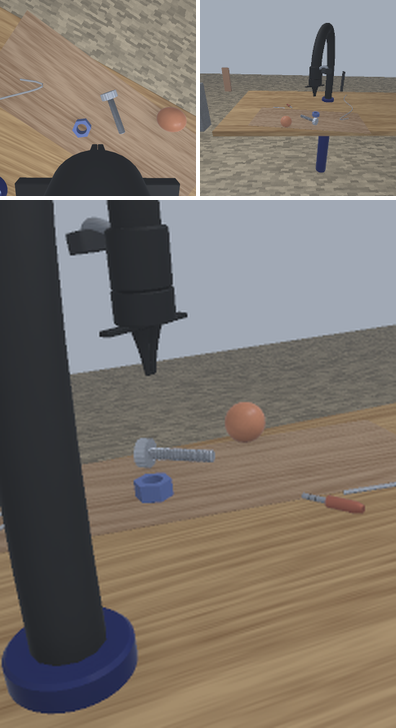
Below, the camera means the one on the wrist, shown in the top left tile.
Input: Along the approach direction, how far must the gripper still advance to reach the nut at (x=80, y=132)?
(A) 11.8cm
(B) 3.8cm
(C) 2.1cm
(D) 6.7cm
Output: (A) 11.8cm
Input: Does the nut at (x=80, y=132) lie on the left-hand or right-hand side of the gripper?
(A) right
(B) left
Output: (B) left
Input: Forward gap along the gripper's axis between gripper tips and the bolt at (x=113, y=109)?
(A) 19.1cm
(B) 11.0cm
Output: (B) 11.0cm
